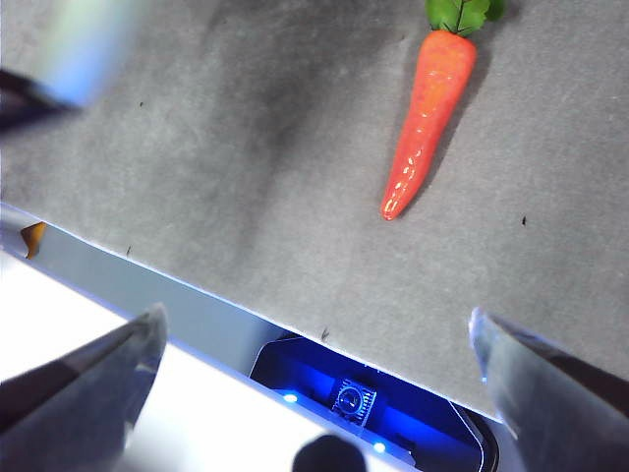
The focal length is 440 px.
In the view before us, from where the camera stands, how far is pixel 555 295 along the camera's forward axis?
0.284 metres

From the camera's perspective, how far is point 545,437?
9.9 cm

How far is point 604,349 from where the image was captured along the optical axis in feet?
0.876

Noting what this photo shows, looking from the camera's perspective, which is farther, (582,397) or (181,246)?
(181,246)

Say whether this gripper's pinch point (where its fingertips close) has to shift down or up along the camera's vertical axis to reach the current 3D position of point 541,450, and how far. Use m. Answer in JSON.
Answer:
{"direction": "down", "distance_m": 0.023}

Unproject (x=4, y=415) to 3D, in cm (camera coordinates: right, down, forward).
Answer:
(-5.3, 3.0, 7.3)

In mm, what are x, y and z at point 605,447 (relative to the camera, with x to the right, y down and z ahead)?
(53, 40, 82)

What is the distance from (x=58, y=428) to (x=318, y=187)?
0.981 ft

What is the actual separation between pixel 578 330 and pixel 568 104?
6.04 inches

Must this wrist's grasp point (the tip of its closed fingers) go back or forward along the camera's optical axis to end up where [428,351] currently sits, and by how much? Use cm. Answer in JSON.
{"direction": "forward", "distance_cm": 17.2}

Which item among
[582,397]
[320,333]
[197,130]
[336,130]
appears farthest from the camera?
[197,130]

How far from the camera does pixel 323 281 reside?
347 mm

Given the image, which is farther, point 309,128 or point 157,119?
point 157,119

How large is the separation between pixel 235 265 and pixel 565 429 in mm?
316

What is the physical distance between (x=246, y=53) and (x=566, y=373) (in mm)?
418

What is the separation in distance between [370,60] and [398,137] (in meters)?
0.078

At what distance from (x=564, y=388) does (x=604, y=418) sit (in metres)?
0.011

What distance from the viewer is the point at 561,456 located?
0.094m

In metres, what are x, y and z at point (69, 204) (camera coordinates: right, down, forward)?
(-0.273, -0.033, 0.482)

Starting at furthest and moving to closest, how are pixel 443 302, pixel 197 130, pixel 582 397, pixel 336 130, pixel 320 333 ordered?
pixel 197 130, pixel 336 130, pixel 320 333, pixel 443 302, pixel 582 397

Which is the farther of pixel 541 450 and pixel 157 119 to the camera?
pixel 157 119

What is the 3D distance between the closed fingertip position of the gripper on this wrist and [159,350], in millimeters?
47

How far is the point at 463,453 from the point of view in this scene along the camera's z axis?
0.850 metres

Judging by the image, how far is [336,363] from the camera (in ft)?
3.233

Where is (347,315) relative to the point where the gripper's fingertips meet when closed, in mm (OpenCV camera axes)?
(19, 35, 200)

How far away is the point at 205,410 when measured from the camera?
1.183ft

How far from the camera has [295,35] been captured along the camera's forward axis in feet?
1.365
